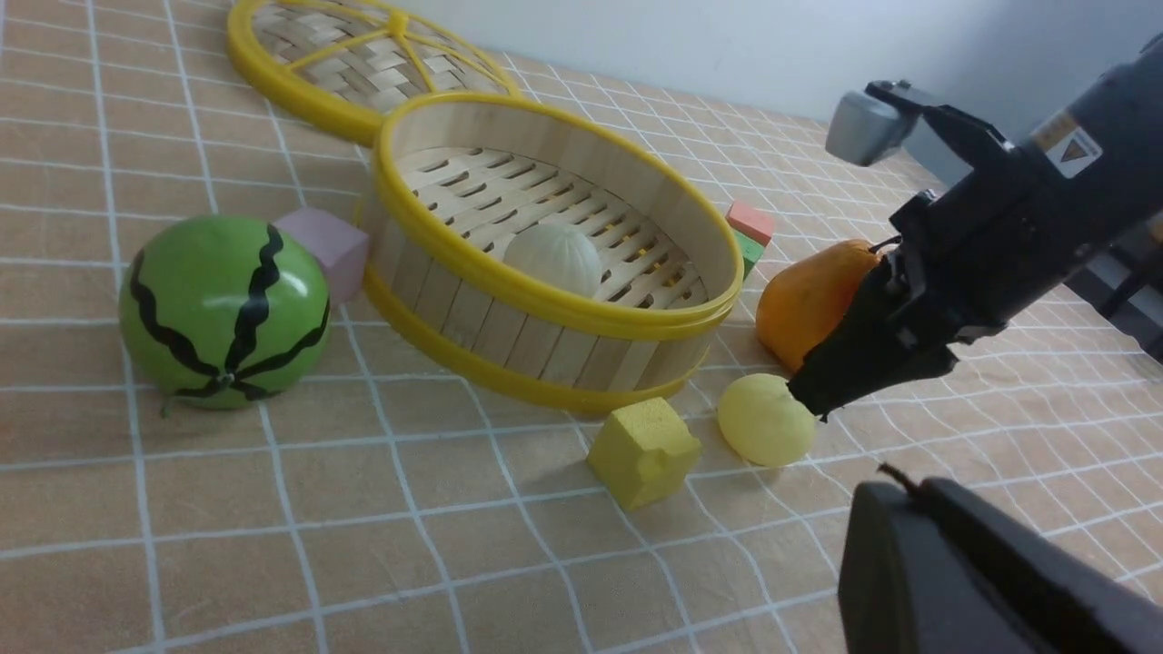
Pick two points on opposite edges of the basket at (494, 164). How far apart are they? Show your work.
Actual size ≈ 19.0 cm
Edges: (374, 182), (713, 332)
Size in the image = sqrt((713 - 374)^2 + (332 - 182)^2) = 371 px
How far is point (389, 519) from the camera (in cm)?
32.4
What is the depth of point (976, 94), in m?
1.187
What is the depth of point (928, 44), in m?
1.072
